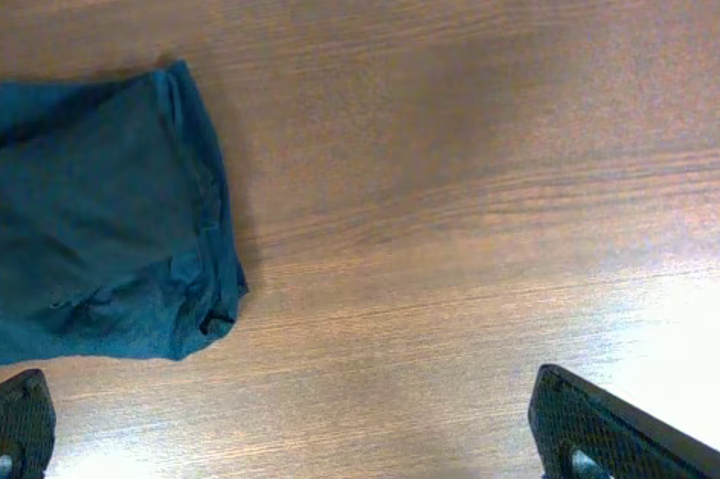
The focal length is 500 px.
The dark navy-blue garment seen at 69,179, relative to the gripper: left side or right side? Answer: left
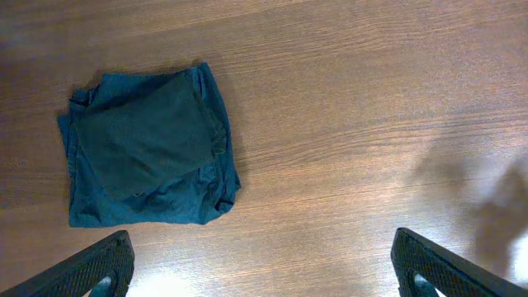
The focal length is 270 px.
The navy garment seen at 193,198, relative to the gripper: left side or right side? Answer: left
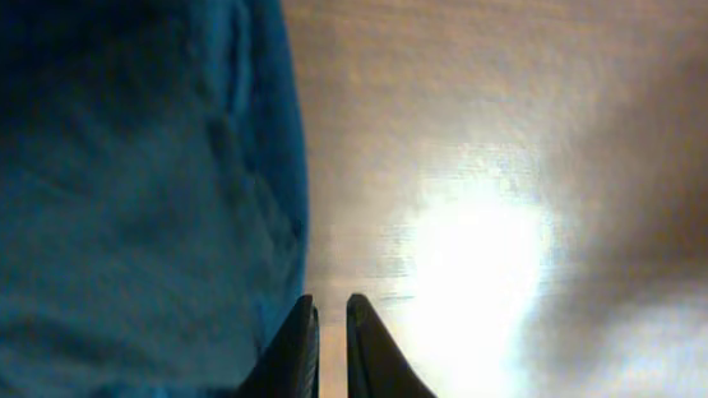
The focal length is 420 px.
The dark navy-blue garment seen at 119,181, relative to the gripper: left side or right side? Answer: left
